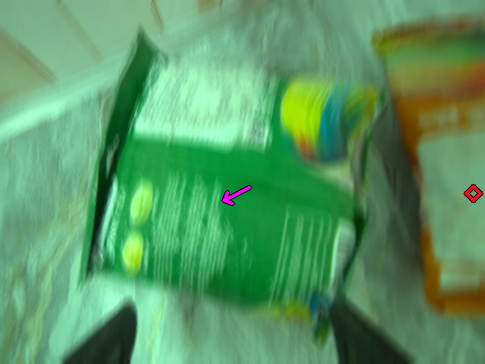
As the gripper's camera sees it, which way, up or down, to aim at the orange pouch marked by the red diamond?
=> up
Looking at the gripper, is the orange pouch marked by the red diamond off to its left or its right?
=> right
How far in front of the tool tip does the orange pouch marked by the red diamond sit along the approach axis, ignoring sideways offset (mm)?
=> 26
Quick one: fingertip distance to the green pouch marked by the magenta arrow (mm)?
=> 48
